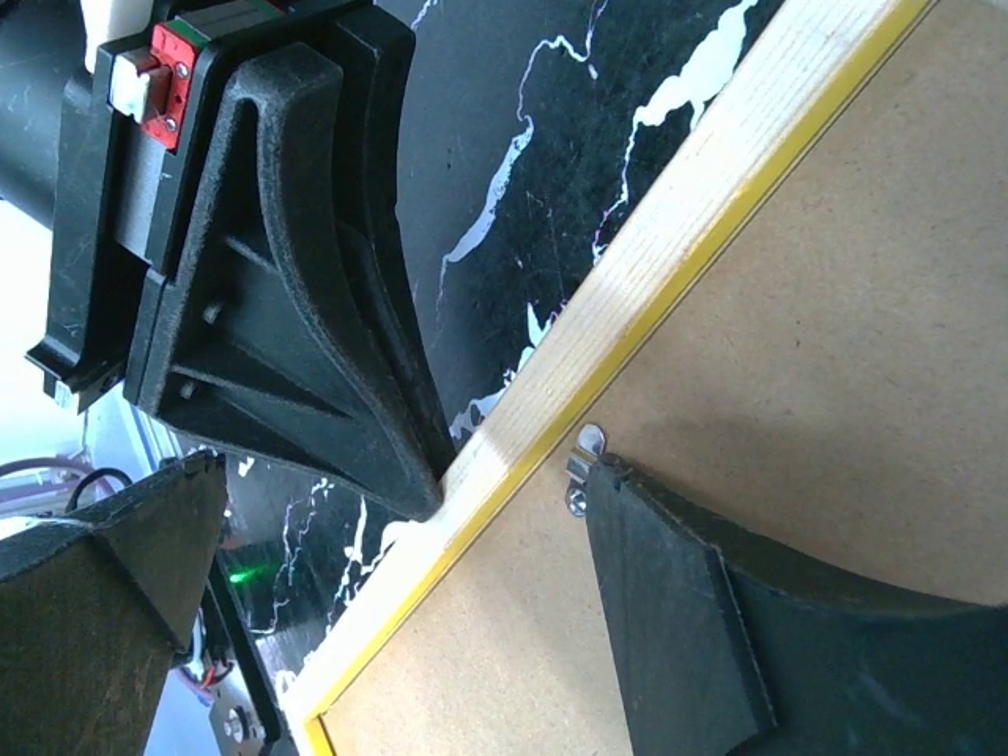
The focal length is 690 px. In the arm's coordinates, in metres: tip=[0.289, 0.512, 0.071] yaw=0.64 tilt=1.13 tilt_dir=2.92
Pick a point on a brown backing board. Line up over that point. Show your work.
Brown backing board: pixel (859, 392)
Spot straight below the gripper: (502, 448)
Gap right in the image ≈ 0.075 m
Gap up in the image ≈ 0.020 m
Image right, in the arm's axes = (cos(yaw), sin(yaw)) = (cos(0.64), sin(0.64)) = (0.802, 0.597)
Image up, in the arm's axes = (-sin(yaw), cos(yaw)) = (-0.597, 0.802)
Move = gap right × image right + gap up × image up = 0.075 × (0.802, 0.597) + 0.020 × (-0.597, 0.802) = (0.048, 0.061) m
Goal = tip + move = (0.289, 0.512) + (0.048, 0.061) = (0.337, 0.573) m
Length of the move = √(0.048² + 0.061²) = 0.078 m
Already lined up (within 0.02 m)? 0.078 ≥ 0.02, so no
